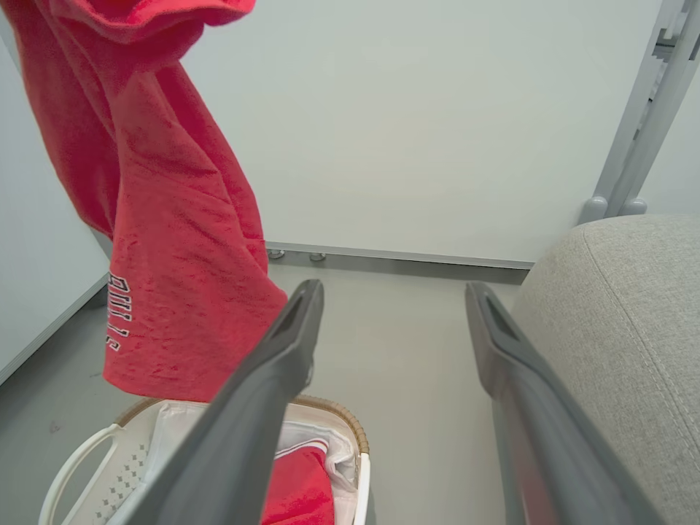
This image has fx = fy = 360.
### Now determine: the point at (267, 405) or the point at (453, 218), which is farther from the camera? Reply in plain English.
Between the point at (267, 405) and the point at (453, 218), the one lying at greater depth is the point at (453, 218).

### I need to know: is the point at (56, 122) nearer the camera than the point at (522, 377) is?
No.

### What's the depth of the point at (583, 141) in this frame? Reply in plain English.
The point at (583, 141) sits 22.0 in from the camera.

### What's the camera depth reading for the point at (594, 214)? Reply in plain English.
The picture puts the point at (594, 214) at a depth of 24.0 in.

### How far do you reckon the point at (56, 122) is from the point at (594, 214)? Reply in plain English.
In the real scene, the point at (56, 122) and the point at (594, 214) are separated by 28.7 in, point to point.

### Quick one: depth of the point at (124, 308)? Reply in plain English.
From where the picture was taken, the point at (124, 308) is about 9.4 in away.

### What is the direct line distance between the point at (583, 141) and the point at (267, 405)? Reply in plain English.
The point at (583, 141) and the point at (267, 405) sit about 26.5 in from each other.

